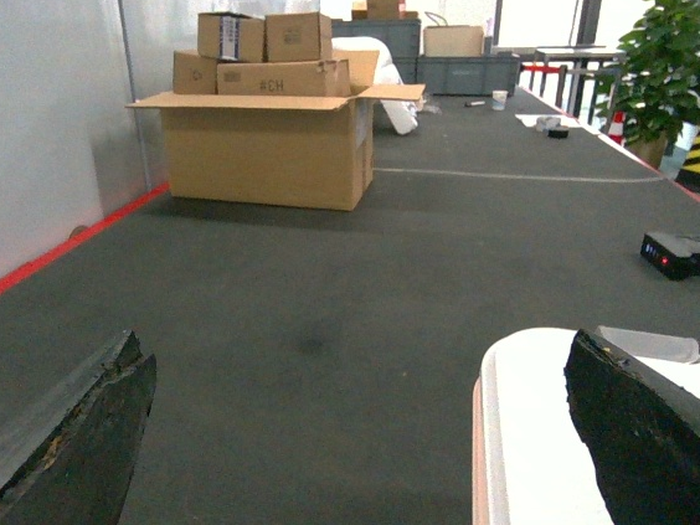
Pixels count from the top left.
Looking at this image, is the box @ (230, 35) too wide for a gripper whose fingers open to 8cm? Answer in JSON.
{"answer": true}
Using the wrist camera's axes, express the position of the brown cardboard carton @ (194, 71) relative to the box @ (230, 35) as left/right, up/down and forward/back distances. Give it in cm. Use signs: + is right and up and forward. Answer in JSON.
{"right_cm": -9.1, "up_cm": -5.9, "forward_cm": 5.9}
